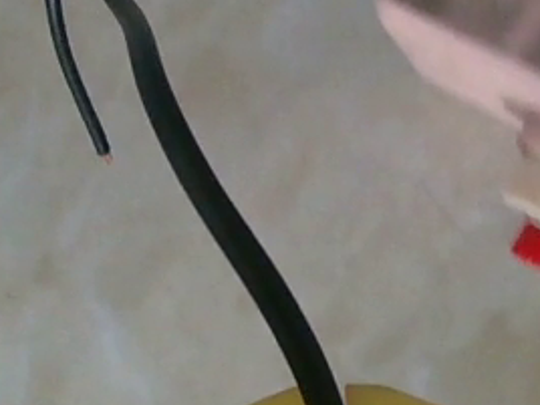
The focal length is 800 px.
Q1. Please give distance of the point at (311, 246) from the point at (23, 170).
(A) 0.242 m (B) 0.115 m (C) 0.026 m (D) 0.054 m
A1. B

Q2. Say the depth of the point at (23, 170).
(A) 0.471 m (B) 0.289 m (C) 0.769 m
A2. B

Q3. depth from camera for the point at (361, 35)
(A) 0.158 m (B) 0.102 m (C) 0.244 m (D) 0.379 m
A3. C

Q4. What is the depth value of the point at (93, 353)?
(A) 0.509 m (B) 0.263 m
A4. B

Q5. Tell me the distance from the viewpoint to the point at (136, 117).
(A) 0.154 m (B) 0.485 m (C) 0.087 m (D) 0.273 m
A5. D

